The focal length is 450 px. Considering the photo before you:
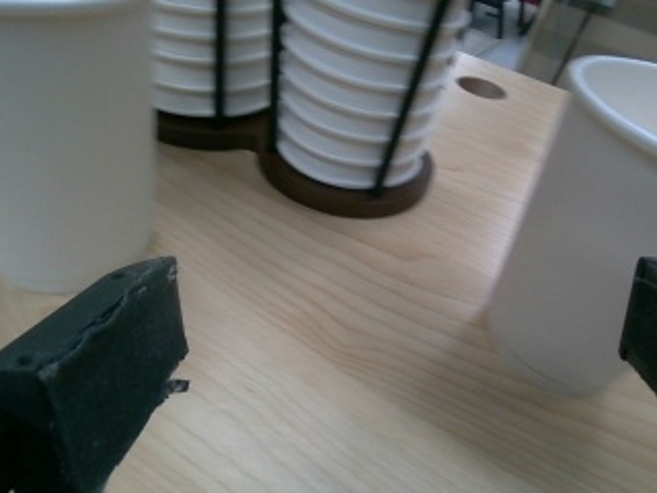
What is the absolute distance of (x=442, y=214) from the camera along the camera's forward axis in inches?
9.99

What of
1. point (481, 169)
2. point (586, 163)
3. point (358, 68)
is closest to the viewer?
point (586, 163)

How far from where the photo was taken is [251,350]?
172mm

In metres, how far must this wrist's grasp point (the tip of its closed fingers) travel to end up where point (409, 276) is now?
0.104

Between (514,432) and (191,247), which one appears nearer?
(514,432)

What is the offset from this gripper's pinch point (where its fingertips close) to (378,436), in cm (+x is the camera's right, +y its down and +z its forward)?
(0.0, 5.9, 4.1)

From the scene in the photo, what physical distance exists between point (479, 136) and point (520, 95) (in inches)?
4.95

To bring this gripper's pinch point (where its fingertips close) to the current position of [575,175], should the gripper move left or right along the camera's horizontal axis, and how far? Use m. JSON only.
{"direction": "right", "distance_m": 0.056}

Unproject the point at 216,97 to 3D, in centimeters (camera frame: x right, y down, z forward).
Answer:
(-6.1, -8.2, 25.0)

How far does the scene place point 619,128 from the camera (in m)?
0.109

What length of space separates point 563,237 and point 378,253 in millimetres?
98

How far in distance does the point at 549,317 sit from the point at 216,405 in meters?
0.120

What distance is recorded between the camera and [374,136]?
213mm

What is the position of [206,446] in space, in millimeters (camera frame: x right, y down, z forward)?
(-38, 63, 143)

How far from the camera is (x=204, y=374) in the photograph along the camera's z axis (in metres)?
0.162

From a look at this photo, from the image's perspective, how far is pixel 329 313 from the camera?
19.0 centimetres

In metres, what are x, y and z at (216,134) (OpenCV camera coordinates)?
(-0.063, -0.064, 0.261)

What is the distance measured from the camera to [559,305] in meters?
0.148

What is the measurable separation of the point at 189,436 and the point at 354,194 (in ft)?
0.450

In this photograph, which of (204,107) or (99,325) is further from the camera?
(204,107)

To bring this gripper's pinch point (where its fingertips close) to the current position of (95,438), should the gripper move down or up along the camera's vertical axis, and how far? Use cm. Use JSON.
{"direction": "down", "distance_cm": 2.0}

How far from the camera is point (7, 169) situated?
0.142 metres

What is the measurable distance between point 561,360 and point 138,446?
0.487 feet

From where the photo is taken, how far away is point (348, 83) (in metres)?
0.194

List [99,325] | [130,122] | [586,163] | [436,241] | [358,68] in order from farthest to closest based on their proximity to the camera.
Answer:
[436,241] → [358,68] → [130,122] → [586,163] → [99,325]

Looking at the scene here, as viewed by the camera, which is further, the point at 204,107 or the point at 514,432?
the point at 204,107

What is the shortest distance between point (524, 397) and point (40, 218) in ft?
0.617
